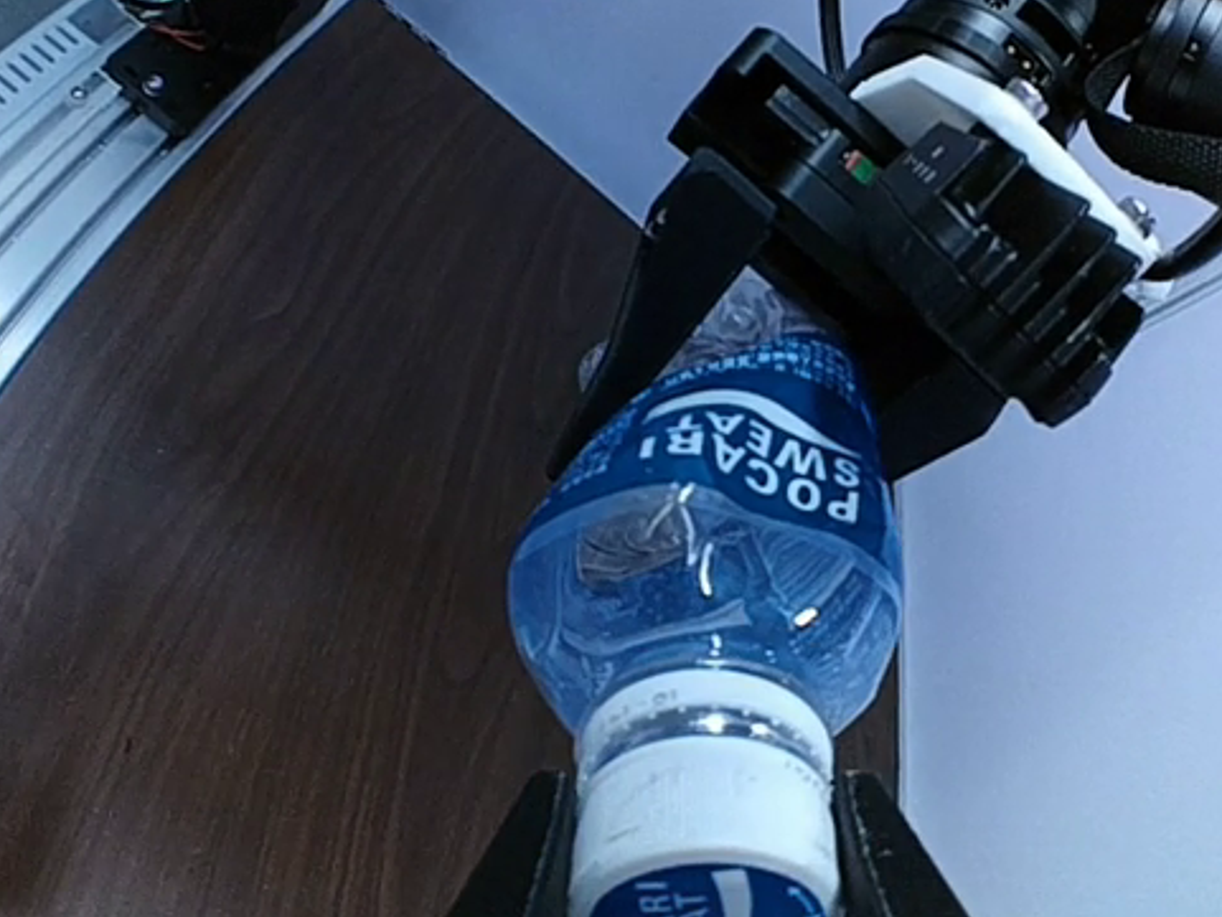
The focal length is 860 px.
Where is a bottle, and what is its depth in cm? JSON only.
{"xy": [710, 590], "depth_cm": 11.1}
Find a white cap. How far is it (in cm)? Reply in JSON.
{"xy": [705, 859], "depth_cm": 7.2}
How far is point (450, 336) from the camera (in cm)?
53.0
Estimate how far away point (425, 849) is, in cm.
36.0
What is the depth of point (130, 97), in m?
0.404
